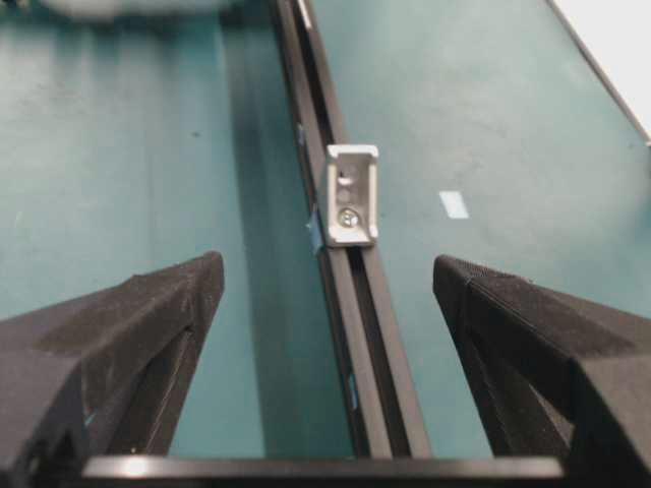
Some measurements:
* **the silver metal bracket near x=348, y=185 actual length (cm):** 3.8
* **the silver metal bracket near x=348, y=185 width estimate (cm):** 2.2
